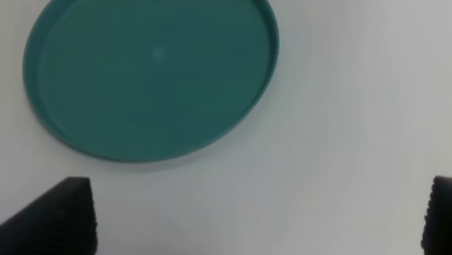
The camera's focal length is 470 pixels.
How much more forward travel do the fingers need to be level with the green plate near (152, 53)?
~31.9 centimetres
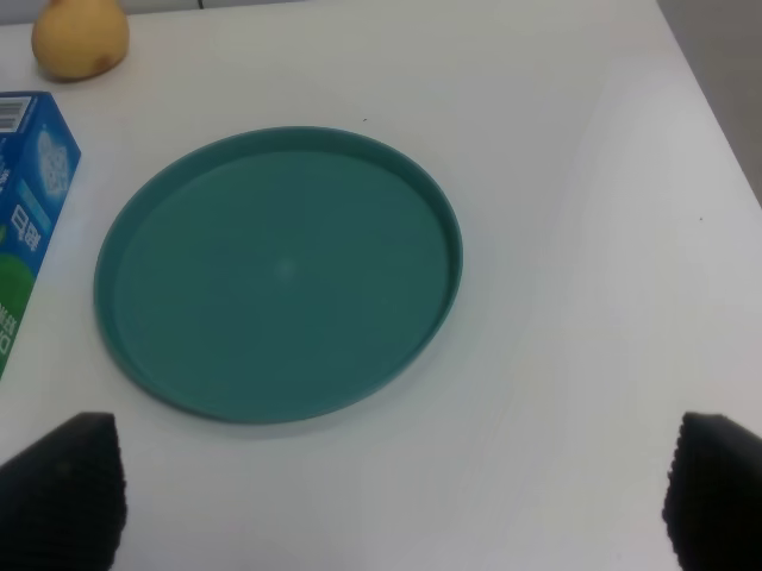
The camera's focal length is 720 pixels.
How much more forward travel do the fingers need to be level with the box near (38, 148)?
~37.5 centimetres
